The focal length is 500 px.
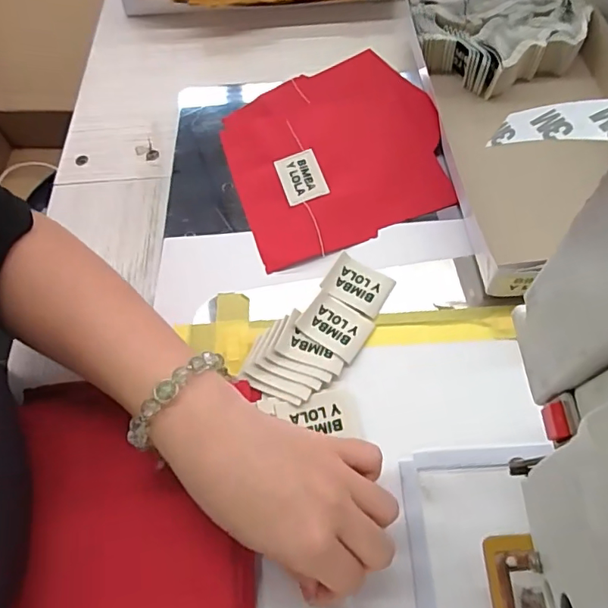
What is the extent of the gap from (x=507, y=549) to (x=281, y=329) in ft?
0.607

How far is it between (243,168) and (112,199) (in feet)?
0.409

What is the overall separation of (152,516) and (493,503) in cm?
20.0

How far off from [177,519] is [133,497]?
3.0cm

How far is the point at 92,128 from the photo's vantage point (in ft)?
1.582

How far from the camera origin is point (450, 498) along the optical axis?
0.312 metres

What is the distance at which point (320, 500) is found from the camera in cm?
25.3

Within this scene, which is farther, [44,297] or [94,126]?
[94,126]

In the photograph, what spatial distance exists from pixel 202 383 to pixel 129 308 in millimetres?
69

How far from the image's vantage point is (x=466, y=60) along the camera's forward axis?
1.393ft

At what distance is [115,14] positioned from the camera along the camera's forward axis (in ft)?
1.789

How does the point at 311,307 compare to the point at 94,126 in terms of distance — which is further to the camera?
the point at 94,126

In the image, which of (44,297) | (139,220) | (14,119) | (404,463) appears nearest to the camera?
(44,297)

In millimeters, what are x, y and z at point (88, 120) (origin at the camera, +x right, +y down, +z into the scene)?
(-214, -185, 487)

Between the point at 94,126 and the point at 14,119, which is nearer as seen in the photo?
the point at 94,126

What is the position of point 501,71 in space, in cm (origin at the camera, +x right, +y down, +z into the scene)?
(17.3, -20.4, 41.2)

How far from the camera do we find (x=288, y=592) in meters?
0.302

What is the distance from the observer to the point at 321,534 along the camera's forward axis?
24.7 cm

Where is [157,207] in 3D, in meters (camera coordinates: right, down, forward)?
(-0.130, -0.089, 0.443)

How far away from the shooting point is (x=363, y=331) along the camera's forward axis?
355 millimetres

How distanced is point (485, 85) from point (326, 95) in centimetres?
14.5

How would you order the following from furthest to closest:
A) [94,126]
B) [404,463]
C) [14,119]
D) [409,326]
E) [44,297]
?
[14,119] > [94,126] > [409,326] > [404,463] > [44,297]

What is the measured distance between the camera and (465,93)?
1.464 ft
